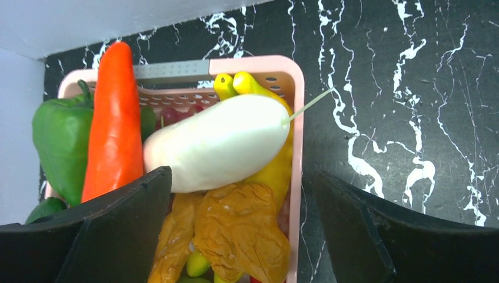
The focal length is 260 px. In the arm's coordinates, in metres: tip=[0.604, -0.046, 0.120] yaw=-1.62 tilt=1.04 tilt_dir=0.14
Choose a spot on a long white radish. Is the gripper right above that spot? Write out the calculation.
Long white radish: at (218, 144)
Going straight down, the gripper lands at: (241, 174)
Offset right in the image ≈ -0.008 m
Offset up in the image ≈ 0.017 m
Image right, in the arm's axes = (cos(yaw), sin(yaw)) = (cos(-1.62), sin(-1.62)) = (-0.049, -0.999)
Image up, in the arm's axes = (-sin(yaw), cos(yaw)) = (0.999, -0.049)
Move = offset right · image right + offset up · image up = -0.008 · (-0.049, -0.999) + 0.017 · (0.999, -0.049) = (0.017, 0.007) m
Target = tip + move = (0.604, -0.046) + (0.017, 0.007) = (0.621, -0.039) m
Length of the move = √(0.017² + 0.007²) = 0.018 m
Lined up (within 0.02 m)? 0.018 < 0.02, so yes
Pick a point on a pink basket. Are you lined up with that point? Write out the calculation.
Pink basket: at (297, 147)
Going straight down, the gripper lands at: (241, 174)
Offset right in the image ≈ 0.032 m
Offset up in the image ≈ 0.017 m
Image right, in the arm's axes = (cos(yaw), sin(yaw)) = (cos(-1.62), sin(-1.62)) = (-0.049, -0.999)
Image up, in the arm's axes = (-sin(yaw), cos(yaw)) = (0.999, -0.049)
Move = offset right · image right + offset up · image up = 0.032 · (-0.049, -0.999) + 0.017 · (0.999, -0.049) = (0.015, -0.033) m
Target = tip + move = (0.604, -0.046) + (0.015, -0.033) = (0.619, -0.079) m
Length of the move = √(0.015² + (-0.033)²) = 0.036 m
Lined up (within 0.02 m)? 0.036 ≥ 0.02, so no
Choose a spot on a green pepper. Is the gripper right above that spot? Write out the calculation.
Green pepper: at (59, 135)
Going straight down, the gripper lands at: (241, 174)
Offset right in the image ≈ -0.120 m
Offset up in the image ≈ 0.025 m
Image right, in the arm's axes = (cos(yaw), sin(yaw)) = (cos(-1.62), sin(-1.62)) = (-0.049, -0.999)
Image up, in the arm's axes = (-sin(yaw), cos(yaw)) = (0.999, -0.049)
Move = offset right · image right + offset up · image up = -0.120 · (-0.049, -0.999) + 0.025 · (0.999, -0.049) = (0.031, 0.119) m
Target = tip + move = (0.604, -0.046) + (0.031, 0.119) = (0.635, 0.073) m
Length of the move = √(0.031² + 0.119²) = 0.123 m
Lined up (within 0.02 m)? 0.123 ≥ 0.02, so no
